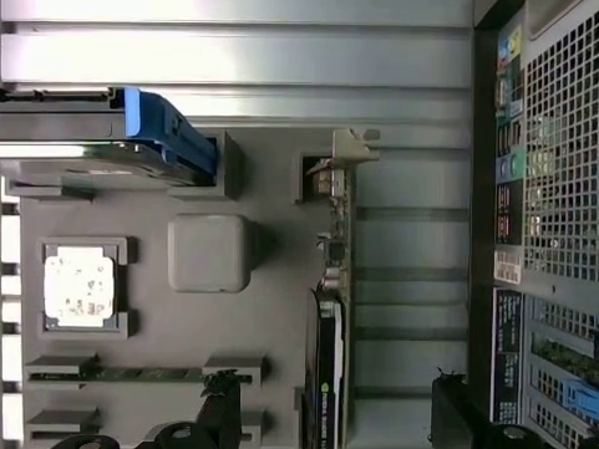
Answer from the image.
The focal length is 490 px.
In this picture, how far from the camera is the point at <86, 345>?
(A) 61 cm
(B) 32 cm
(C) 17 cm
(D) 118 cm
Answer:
B
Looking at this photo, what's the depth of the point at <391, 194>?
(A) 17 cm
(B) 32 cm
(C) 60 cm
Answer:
B
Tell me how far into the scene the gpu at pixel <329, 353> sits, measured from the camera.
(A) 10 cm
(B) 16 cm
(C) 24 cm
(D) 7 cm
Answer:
C
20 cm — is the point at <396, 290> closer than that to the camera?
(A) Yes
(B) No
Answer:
B
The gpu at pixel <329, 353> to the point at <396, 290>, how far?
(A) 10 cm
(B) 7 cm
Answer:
A
